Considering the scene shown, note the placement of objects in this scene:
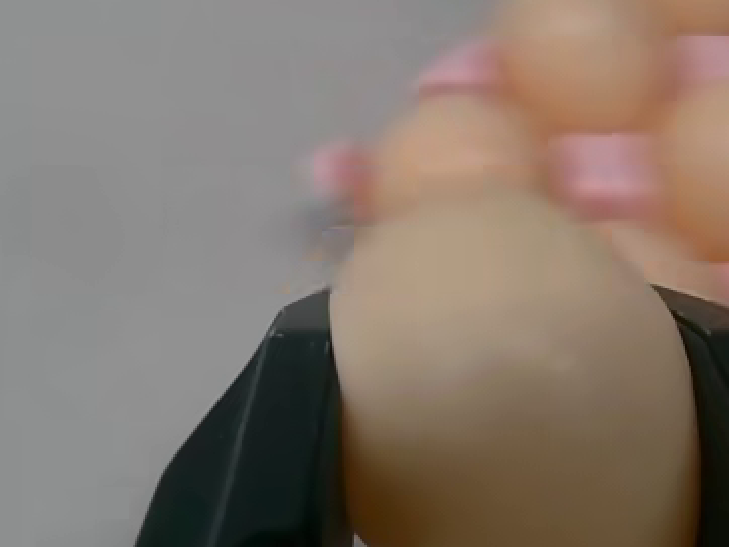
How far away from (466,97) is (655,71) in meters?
0.047

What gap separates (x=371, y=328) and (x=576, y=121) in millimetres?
113

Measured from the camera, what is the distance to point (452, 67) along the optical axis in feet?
0.577

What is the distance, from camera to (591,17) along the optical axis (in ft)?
0.579

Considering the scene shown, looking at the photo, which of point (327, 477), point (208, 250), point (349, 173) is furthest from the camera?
point (208, 250)

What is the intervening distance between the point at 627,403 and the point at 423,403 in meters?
0.018

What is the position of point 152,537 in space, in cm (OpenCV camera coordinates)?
(-1.7, 2.1, 6.4)

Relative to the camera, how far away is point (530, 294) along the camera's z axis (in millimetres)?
72

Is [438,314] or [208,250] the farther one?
[208,250]

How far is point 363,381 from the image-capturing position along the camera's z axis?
0.073 m

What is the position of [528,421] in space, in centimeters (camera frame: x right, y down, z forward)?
(1.4, 1.3, 6.9)

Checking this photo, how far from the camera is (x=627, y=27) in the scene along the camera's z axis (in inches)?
7.04

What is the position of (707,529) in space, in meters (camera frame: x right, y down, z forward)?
(0.032, 0.024, 0.071)

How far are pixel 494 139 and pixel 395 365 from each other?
9.8 cm

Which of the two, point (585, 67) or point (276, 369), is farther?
point (585, 67)

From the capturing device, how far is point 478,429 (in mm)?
70

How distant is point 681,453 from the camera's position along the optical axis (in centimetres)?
7.1

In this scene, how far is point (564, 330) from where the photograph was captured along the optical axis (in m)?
0.070

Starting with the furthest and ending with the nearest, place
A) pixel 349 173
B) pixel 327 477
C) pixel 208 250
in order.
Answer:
pixel 208 250 > pixel 349 173 > pixel 327 477

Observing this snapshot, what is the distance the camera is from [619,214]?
15.6 centimetres

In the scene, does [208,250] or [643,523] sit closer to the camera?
[643,523]

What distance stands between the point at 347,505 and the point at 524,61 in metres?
0.122
